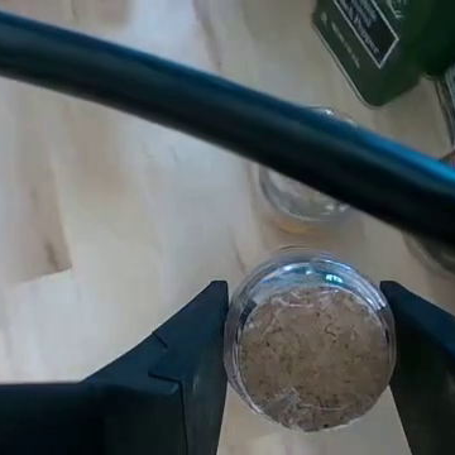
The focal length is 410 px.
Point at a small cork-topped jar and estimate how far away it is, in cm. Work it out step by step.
Pixel: (311, 320)
Opposite edges: (232, 303), (388, 381)
Size in pixels = sqrt((388 - 232)**2 + (381 - 303)**2) = 174 px
True size ~ 3.6 cm
Distance from the camera = focal length * true size / size in pixels = 410 * 3.6 / 174 = 8.5 cm
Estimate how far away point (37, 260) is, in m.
0.224
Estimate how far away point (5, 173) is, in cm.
23.0
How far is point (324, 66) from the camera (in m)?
0.201
